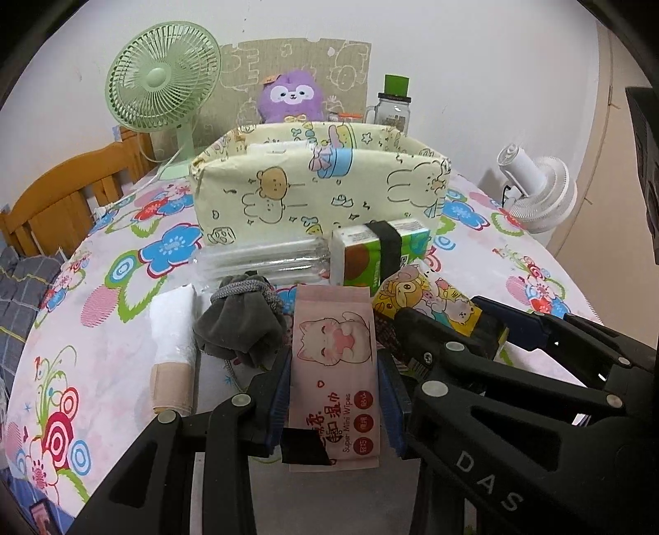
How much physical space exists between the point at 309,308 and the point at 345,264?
5.1cm

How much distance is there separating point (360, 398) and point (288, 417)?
33 mm

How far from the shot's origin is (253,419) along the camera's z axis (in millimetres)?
68

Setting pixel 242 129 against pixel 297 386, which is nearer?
pixel 297 386

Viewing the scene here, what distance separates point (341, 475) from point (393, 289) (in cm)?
10.6

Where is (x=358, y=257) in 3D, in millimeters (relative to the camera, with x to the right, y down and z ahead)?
(17, -20, 165)

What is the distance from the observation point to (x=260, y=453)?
61 mm

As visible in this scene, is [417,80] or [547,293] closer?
[547,293]

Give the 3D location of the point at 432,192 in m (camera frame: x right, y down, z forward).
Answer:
(0.079, -0.076, 0.179)

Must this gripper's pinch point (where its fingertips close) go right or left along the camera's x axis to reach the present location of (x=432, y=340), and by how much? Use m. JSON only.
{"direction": "right", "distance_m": 0.041}

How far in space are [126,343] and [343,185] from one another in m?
0.210

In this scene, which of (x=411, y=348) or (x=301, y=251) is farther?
(x=301, y=251)

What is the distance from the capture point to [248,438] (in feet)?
0.201

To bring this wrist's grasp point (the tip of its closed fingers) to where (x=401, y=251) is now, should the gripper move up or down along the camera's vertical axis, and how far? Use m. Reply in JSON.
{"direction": "up", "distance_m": 0.061}

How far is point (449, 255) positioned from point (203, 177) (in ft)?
0.766

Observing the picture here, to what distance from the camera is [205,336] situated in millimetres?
132

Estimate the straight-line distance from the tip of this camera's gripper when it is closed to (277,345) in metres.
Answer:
0.033

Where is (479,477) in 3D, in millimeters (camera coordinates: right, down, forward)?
(32, 41, 36)

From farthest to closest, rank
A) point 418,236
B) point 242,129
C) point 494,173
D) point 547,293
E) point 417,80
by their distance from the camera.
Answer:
point 494,173 → point 417,80 → point 242,129 → point 547,293 → point 418,236

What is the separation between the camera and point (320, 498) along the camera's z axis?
0.097 metres

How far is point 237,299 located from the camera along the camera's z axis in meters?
0.145

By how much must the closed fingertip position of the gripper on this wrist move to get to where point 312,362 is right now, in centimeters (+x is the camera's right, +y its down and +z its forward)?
(-0.9, -0.1, -2.0)

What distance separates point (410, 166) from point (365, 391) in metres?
0.150

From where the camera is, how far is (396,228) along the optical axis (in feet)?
0.571

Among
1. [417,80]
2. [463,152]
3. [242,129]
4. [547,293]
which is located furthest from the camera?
[463,152]

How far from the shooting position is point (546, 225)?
1.714ft

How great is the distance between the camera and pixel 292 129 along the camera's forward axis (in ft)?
0.834
